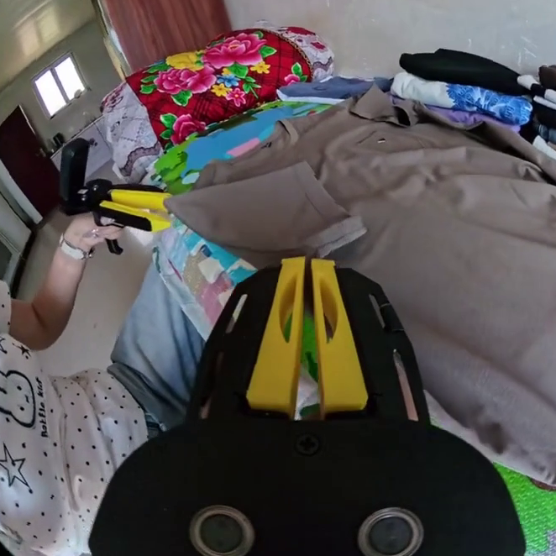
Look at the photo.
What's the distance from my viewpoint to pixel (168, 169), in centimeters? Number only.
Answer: 75.1
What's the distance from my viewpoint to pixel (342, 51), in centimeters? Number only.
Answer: 92.9
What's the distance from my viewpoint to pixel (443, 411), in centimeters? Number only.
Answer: 17.7
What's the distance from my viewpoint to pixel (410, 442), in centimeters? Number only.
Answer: 4.3
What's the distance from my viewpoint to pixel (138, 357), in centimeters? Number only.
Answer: 58.4
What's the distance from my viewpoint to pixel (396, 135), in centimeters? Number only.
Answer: 50.4
